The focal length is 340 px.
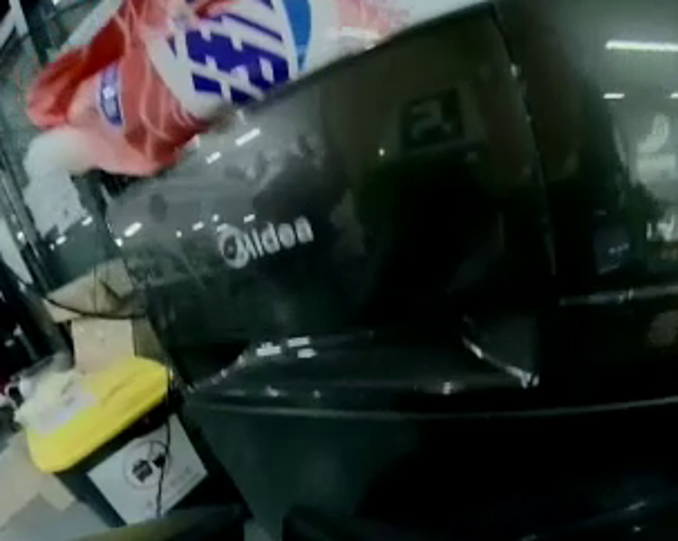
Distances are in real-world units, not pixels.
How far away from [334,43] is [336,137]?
78 mm

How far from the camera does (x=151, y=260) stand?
0.165 meters

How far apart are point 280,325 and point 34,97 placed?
0.593 ft

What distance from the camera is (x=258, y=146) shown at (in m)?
0.126

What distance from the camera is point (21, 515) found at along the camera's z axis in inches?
32.57

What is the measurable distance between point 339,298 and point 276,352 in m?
0.059

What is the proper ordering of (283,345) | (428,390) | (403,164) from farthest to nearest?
(283,345), (428,390), (403,164)

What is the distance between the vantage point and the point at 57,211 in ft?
5.091

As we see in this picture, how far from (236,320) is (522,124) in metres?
0.138

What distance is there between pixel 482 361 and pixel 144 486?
78.2 centimetres

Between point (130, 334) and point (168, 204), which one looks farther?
point (130, 334)

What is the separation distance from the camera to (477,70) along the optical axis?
96 millimetres

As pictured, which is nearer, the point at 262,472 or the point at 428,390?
the point at 428,390

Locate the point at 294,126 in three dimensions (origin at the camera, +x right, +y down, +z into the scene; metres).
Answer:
(-0.014, -0.052, 0.119)

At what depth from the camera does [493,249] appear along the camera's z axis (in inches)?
4.32

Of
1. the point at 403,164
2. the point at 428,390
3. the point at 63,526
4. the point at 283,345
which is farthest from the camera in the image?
the point at 63,526

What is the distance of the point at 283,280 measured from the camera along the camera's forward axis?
0.460 ft

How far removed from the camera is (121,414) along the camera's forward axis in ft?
1.840

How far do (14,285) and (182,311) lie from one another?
10.044 feet

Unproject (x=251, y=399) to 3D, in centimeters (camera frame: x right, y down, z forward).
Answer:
(-4.6, 7.0, 17.0)

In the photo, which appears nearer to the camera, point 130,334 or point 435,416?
point 435,416

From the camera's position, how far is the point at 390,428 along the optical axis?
0.143 meters

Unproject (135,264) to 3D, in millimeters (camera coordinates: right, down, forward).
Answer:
(-115, -7, 171)
